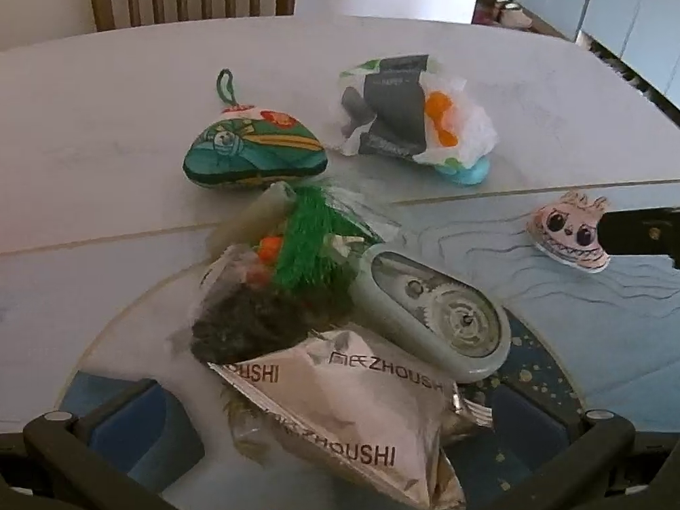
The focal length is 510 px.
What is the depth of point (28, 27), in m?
0.91
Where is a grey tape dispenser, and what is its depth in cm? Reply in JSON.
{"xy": [438, 312], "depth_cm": 21.5}
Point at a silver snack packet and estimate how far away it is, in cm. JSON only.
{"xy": [356, 414], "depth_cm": 15.4}
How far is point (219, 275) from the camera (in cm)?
20.7
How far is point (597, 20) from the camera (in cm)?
201.8
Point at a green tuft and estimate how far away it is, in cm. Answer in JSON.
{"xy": [312, 238], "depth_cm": 21.7}
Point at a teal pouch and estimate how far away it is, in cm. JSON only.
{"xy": [254, 146], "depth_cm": 26.6}
